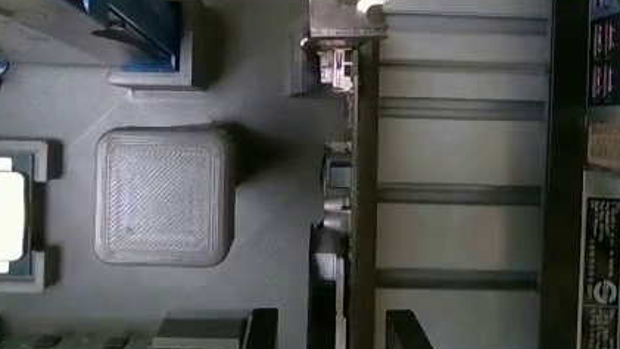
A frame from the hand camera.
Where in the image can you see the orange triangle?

Orange triangle not found.

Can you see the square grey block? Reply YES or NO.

YES.

